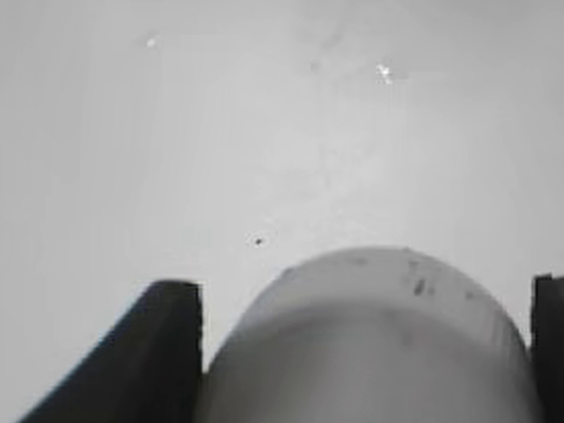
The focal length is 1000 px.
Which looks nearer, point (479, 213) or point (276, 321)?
point (276, 321)

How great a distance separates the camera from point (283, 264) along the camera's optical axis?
23.5 centimetres

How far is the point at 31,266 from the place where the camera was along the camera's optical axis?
0.810 feet

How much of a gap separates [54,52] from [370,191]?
7.6 cm

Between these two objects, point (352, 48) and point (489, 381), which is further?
point (352, 48)

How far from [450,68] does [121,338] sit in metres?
0.13

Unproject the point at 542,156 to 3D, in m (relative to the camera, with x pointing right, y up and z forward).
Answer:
(0.057, 0.012, 0.214)

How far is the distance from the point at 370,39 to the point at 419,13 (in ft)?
0.04

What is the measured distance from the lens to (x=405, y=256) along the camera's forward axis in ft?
0.36

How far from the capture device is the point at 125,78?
0.737ft

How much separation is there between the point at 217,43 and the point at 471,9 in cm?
5.5

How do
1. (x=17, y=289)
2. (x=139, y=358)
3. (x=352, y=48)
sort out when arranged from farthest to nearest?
(x=17, y=289) > (x=352, y=48) > (x=139, y=358)

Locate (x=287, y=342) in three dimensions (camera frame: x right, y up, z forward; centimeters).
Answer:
(0.1, -1.3, 10.4)

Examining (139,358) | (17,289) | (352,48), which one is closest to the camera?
(139,358)

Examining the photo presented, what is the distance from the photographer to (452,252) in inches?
8.90

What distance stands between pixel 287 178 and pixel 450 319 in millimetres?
126

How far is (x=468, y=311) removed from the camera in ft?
0.34

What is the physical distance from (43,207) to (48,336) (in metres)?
0.03

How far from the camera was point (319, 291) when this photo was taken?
105 millimetres

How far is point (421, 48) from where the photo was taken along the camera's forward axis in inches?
8.26

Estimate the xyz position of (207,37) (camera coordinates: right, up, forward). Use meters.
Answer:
(-0.016, 0.038, 0.218)

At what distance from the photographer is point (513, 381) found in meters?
0.10

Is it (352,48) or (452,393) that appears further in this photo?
(352,48)
